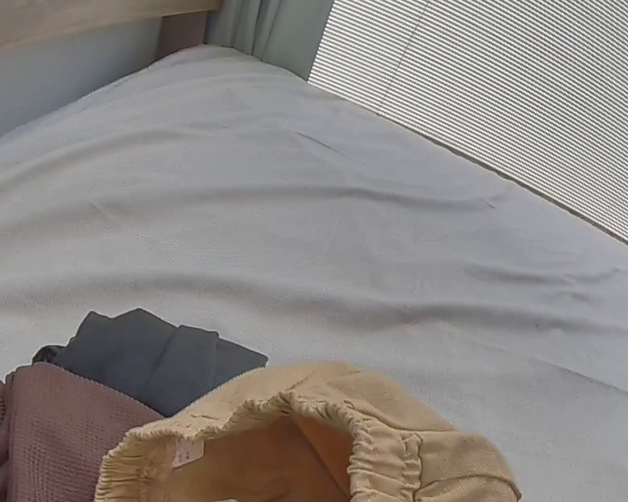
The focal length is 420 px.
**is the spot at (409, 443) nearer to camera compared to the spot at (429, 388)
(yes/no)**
yes

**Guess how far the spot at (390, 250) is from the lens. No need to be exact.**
about 53 cm

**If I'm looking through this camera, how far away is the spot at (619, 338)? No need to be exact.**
about 55 cm

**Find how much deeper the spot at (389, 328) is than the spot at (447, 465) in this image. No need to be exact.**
about 30 cm

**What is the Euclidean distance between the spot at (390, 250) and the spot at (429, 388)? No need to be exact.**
about 21 cm

